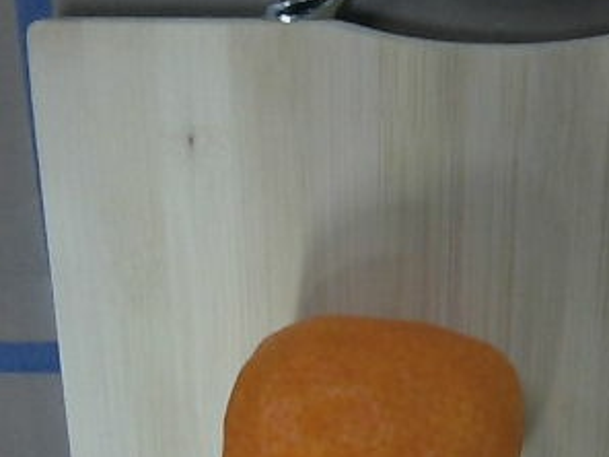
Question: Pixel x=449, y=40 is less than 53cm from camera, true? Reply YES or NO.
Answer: YES.

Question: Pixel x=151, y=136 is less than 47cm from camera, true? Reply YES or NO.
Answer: YES.

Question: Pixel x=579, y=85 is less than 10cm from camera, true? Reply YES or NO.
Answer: NO.

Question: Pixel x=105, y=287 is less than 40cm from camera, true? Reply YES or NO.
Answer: YES.

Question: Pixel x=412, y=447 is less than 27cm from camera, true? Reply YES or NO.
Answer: YES.

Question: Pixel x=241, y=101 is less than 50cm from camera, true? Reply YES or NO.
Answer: YES.

